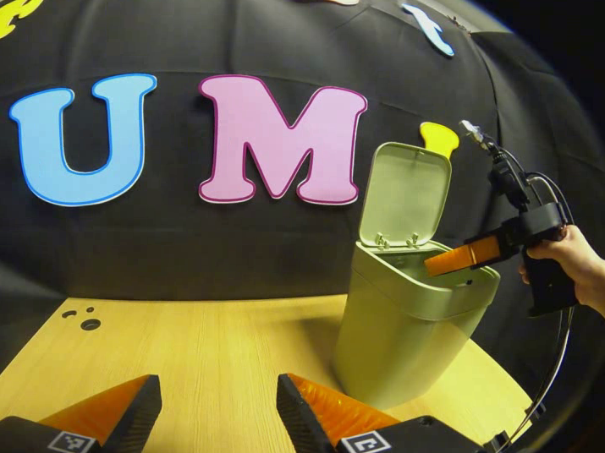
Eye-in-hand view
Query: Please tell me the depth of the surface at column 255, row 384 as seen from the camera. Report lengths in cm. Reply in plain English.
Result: About 39.2 cm.
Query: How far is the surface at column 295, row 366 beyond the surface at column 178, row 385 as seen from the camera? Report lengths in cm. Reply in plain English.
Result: Approximately 11.4 cm.
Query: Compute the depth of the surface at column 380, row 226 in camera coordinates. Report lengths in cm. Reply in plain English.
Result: It's about 45.9 cm away.
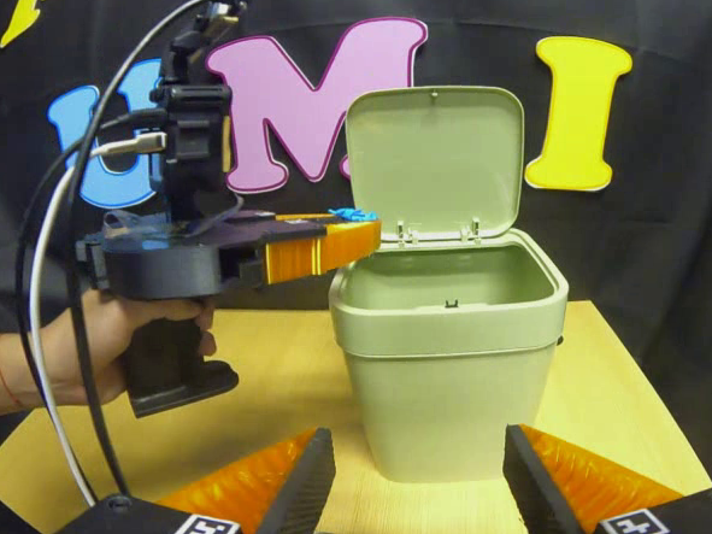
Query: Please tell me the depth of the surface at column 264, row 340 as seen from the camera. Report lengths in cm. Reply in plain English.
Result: About 79.0 cm.
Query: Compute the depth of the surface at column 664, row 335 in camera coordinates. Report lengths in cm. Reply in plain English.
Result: It's about 65.6 cm away.
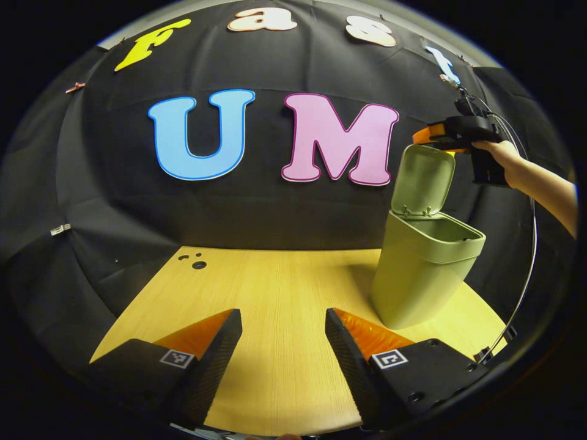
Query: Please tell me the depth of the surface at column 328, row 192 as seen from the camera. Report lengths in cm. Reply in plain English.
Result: About 58.8 cm.
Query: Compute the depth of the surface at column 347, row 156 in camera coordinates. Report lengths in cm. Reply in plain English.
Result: It's about 53.0 cm away.
